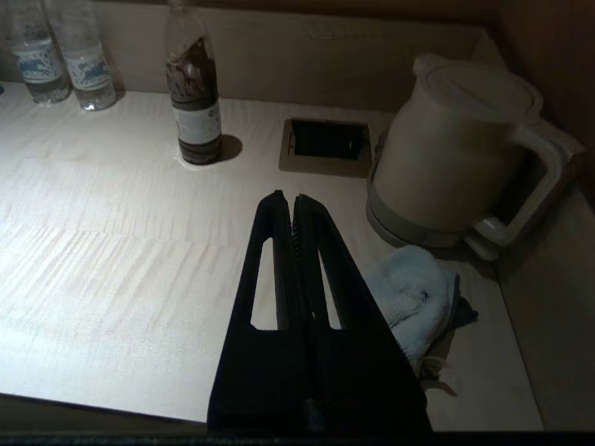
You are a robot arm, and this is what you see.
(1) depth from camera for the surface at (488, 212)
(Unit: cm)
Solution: approx. 44.5 cm
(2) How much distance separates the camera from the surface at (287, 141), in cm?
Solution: approx. 62.2 cm
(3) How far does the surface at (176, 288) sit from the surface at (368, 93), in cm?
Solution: approx. 44.6 cm
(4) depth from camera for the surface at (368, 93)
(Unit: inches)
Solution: approx. 26.3 in
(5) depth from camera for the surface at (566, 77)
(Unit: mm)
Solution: approx. 419 mm
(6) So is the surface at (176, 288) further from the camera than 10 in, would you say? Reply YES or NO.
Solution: YES
